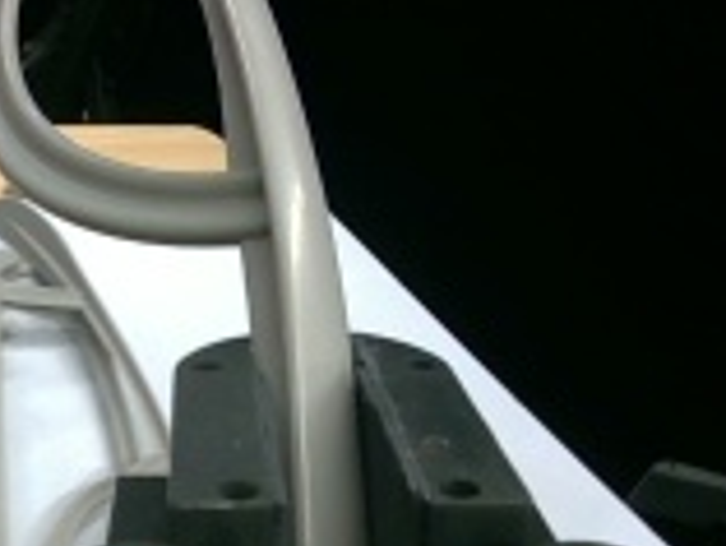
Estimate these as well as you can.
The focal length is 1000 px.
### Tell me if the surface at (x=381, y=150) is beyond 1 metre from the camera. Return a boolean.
True

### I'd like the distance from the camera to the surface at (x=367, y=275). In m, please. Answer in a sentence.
The distance between the camera and the surface at (x=367, y=275) comes out to 0.76 metres.

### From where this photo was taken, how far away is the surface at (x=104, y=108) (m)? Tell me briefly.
The scene depth at the surface at (x=104, y=108) is 1.64 metres.

